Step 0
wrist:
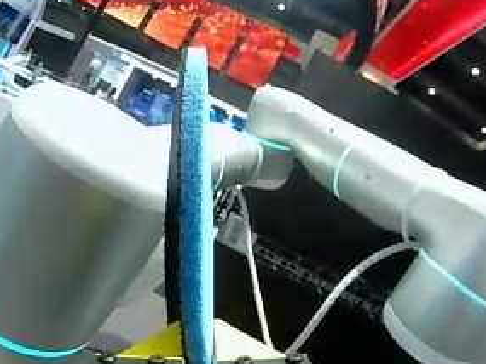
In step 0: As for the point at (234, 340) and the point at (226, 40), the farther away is the point at (226, 40).
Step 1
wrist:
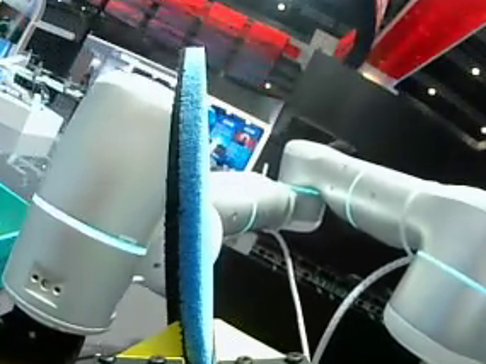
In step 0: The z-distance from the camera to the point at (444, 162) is 7 feet.
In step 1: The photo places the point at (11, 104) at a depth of 13 feet.
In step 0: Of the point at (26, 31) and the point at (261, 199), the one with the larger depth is the point at (26, 31).
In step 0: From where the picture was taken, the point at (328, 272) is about 8 feet away.
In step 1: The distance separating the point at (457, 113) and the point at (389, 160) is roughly 17 feet.
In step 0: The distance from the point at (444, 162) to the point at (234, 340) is 7 feet.
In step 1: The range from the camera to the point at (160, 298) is 3 feet.
